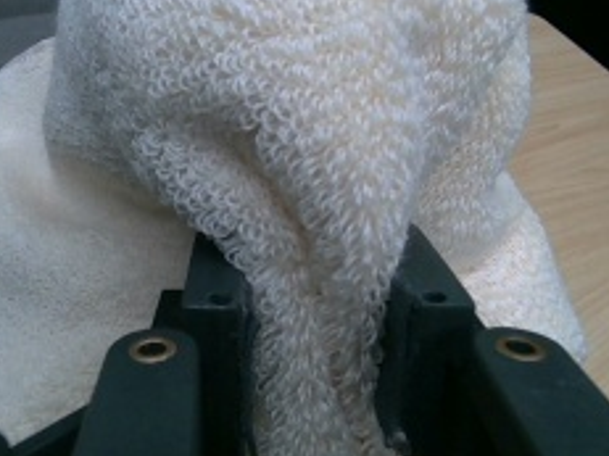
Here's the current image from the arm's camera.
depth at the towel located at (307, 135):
75 millimeters
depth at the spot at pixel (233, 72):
74 millimeters
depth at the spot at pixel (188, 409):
60 millimeters
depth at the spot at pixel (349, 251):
79 millimeters
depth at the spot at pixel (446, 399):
81 millimeters
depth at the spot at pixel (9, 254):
100 millimeters
